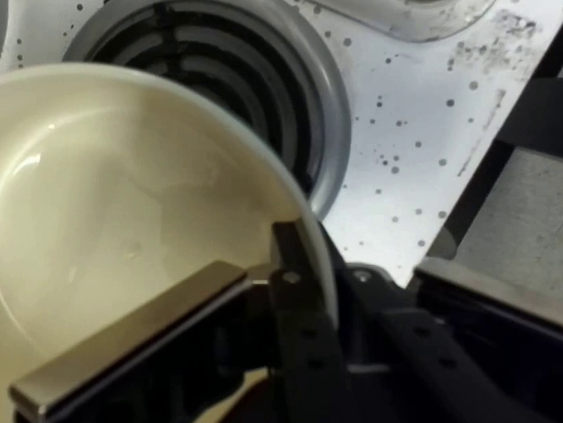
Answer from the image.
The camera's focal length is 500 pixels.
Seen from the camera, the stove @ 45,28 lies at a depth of 213 millimetres.
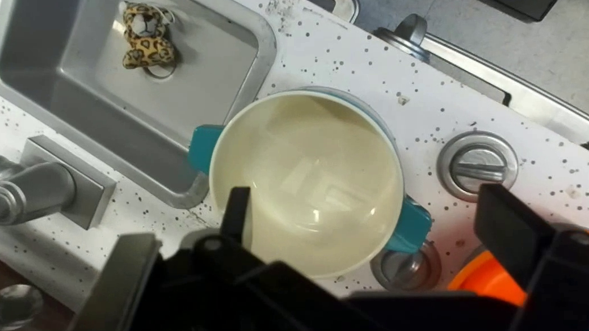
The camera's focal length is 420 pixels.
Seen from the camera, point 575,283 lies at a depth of 86 millimetres.
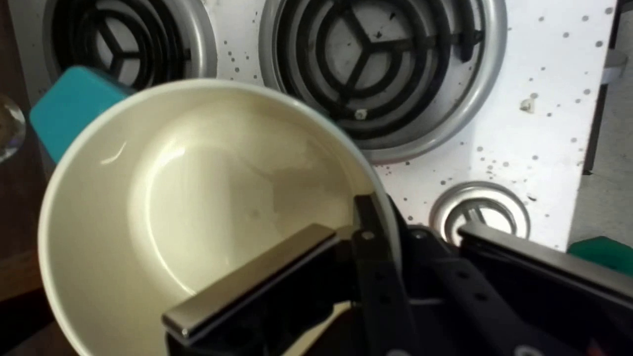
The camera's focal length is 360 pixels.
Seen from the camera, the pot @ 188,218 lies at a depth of 184 millimetres.
